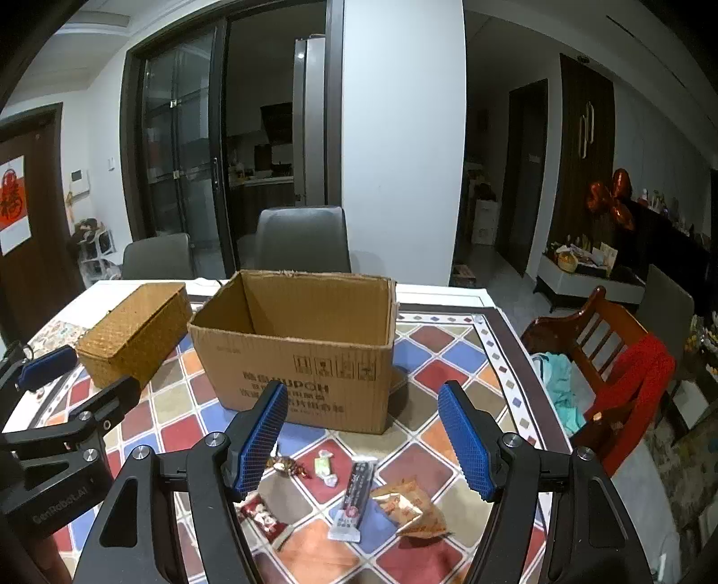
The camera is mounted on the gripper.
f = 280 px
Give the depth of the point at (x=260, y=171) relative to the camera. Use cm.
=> 328.8
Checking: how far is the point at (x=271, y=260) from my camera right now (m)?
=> 1.083
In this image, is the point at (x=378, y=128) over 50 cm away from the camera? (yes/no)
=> yes
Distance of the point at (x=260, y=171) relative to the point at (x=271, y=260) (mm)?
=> 2968
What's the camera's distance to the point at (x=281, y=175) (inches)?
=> 126.9
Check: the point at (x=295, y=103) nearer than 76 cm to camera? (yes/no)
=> no
